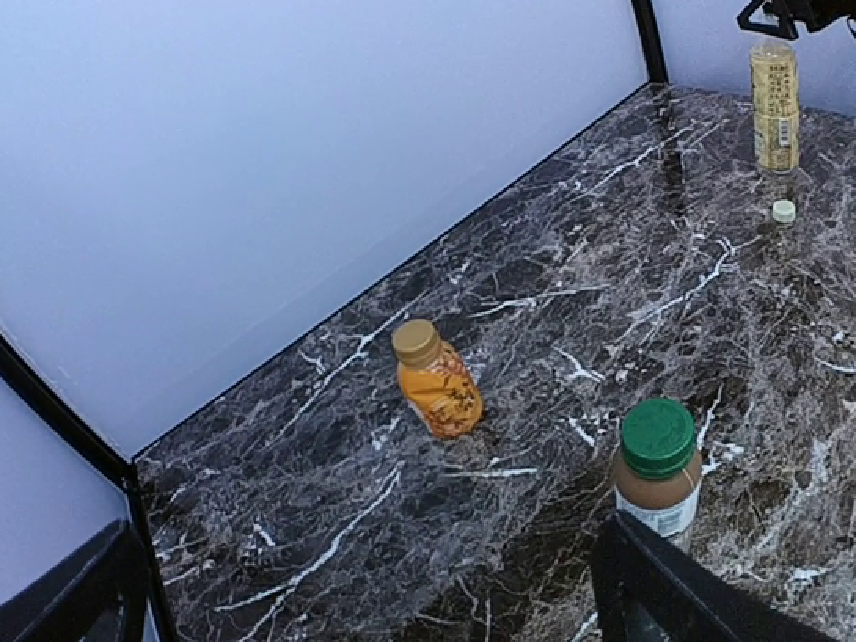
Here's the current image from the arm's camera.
### which way to nudge the arm for the small bottle at column 437, row 383, left or right
Format: JSON
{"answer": "right"}

### Report the distance the small bottle at column 437, row 383 lies ahead of the fingertips along the gripper's heading. I need it in centimetres. Format: JSON
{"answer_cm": 31.4}

### How close are the fingertips to the cap at column 657, row 430, distance-wise? I need it in centimetres. Format: JSON
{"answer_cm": 20.6}

